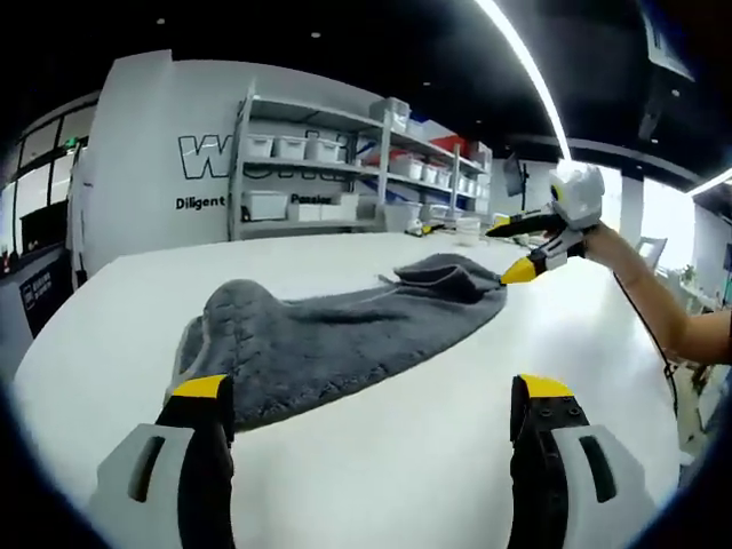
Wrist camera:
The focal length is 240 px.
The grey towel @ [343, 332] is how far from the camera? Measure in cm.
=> ~26 centimeters
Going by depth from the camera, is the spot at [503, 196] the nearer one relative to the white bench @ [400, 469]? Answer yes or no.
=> no
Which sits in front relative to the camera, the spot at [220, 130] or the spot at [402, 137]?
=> the spot at [220, 130]
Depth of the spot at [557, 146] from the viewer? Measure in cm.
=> ~354 centimeters
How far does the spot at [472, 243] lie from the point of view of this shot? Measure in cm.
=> ~106 centimeters
